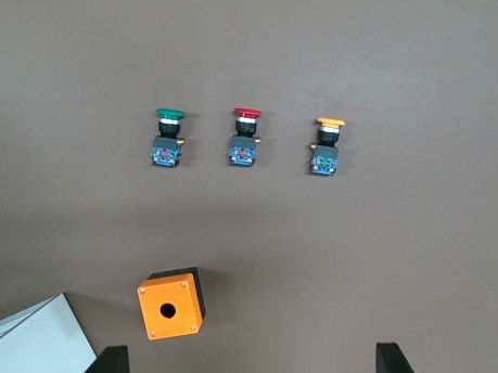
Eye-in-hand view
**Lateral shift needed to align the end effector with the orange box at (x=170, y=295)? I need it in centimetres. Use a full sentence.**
To line the gripper up with the orange box at (x=170, y=295), it needs to move 13.5 cm left.

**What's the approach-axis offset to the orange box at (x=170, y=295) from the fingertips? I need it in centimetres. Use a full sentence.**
Only counting the approach direction, the orange box at (x=170, y=295) is forward of the fingertip plane by 39.9 cm.

